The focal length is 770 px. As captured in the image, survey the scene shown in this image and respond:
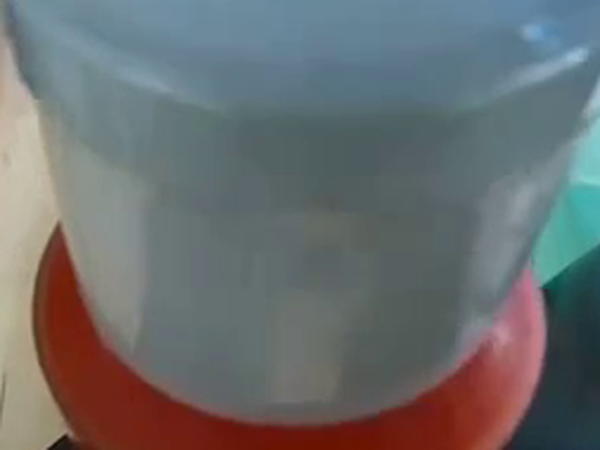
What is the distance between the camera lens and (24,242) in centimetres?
26.5

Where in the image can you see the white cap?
[309,181]

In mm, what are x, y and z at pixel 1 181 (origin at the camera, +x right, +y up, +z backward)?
(-110, 16, -275)

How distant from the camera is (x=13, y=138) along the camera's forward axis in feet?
0.934

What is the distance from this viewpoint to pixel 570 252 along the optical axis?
33.1 centimetres

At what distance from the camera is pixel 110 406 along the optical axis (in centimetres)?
5.3

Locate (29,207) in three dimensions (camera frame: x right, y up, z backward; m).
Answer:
(-0.098, 0.007, -0.273)

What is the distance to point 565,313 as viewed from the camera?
0.158 meters

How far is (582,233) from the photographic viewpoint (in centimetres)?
33.9

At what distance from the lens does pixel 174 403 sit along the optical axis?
53 millimetres

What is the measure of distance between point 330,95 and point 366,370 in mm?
22

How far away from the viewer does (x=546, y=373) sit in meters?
0.161
